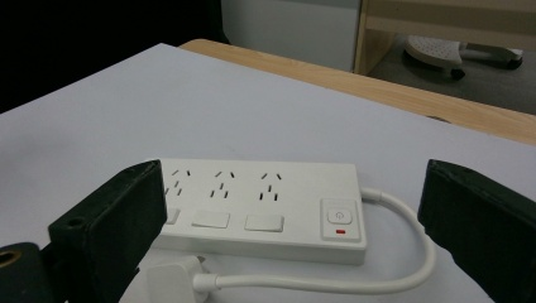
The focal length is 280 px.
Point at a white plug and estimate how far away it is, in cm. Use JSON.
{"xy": [170, 277], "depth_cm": 18.3}
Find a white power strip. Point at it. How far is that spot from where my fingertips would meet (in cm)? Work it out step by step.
Where the fingertips would meet: pixel (289, 167), depth ≈ 11.2 cm
White power strip: pixel (264, 210), depth ≈ 22.5 cm
Ahead = object depth - fingertip depth = 22.5 - 11.2 = 11.3 cm
Right of the fingertips ≈ -1.1 cm
Down from the fingertips ≈ 4.2 cm
Total distance = √(ahead² + right² + down²) = √(11.3² + (-1.1)² + 4.2²) = 12.1 cm
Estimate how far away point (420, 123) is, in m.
0.324
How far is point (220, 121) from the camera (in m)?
0.363
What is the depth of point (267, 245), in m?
0.207
